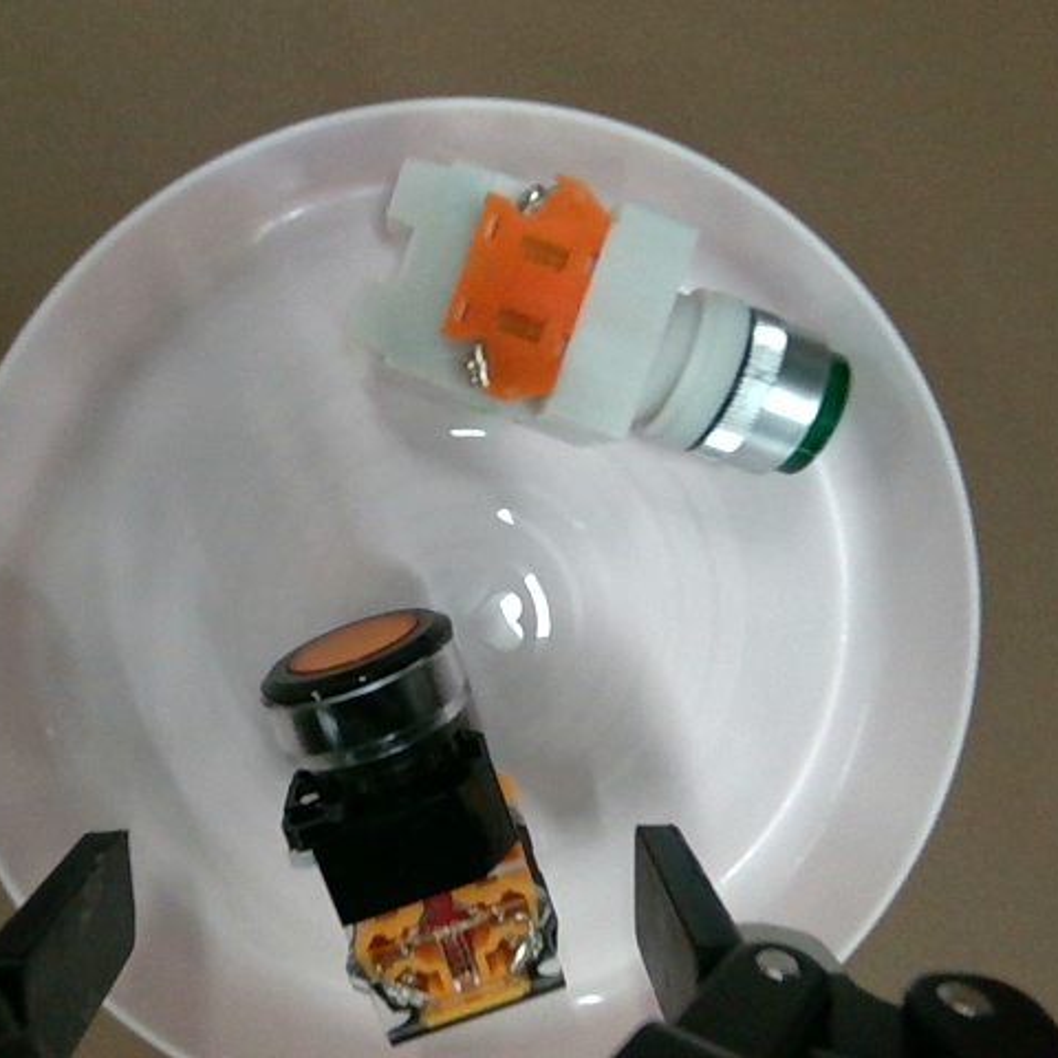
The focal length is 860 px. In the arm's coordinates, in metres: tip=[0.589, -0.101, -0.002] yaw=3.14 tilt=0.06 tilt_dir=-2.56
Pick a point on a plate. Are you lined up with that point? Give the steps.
Plate: at (721, 651)
Going straight down, the gripper lands at: (383, 843)
Gap right in the picture ≈ 0.067 m
Gap up in the picture ≈ 0.035 m
Picture right, in the arm's axes = (cos(yaw), sin(yaw)) = (cos(3.14), sin(3.14)) = (-1.000, 0.002)
Picture up, in the arm's axes = (-sin(yaw), cos(yaw)) = (-0.002, -1.000)
Move = gap right · picture right + gap up · picture up = 0.067 · (-1.000, 0.002) + 0.035 · (-0.002, -1.000) = (-0.067, -0.035) m
New position = tip + move = (0.589, -0.101) + (-0.067, -0.035) = (0.522, -0.136) m
Distance to move = √((-0.067)² + (-0.035)²) = 0.076 m
Lined up (within 0.02 m)? 0.076 ≥ 0.02, so no
